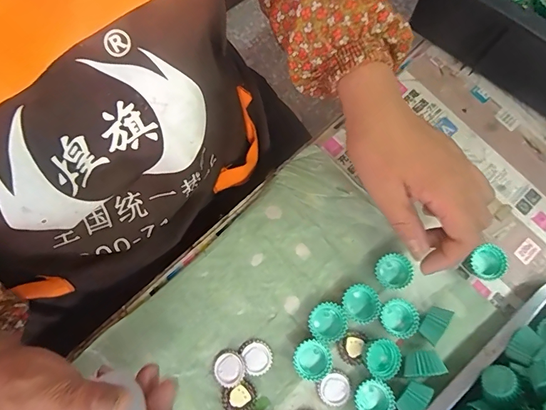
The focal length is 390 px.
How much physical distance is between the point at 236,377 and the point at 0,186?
0.223 metres

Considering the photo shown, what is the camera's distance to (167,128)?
27.3cm

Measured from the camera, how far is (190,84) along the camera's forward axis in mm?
259

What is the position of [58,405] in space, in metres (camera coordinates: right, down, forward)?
(-0.118, 0.110, 0.212)

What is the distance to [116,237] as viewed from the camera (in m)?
0.330

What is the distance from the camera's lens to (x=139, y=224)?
0.332 m

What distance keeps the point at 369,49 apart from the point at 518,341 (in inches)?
10.62

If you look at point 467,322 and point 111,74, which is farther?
point 467,322

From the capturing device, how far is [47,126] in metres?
0.237

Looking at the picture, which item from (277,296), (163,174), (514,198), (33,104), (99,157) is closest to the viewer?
(33,104)

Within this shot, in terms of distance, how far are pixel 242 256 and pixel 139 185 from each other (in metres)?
0.110

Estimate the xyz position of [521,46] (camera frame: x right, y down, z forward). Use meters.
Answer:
(0.235, -0.150, 0.372)

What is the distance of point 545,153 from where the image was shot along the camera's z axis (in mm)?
394

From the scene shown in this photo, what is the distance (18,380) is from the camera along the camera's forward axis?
221mm

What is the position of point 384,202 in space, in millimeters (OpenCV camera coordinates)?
(86, -2, 301)

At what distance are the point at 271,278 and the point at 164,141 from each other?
15.4 centimetres

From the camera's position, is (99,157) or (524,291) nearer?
(99,157)

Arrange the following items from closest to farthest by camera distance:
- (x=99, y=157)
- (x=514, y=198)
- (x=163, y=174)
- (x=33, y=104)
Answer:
1. (x=33, y=104)
2. (x=99, y=157)
3. (x=163, y=174)
4. (x=514, y=198)

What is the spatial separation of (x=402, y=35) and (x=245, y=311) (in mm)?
268

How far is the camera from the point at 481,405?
31.4 centimetres

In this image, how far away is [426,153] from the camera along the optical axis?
0.286 meters

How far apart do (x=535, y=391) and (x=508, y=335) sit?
0.154 ft

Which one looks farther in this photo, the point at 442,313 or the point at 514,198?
the point at 514,198
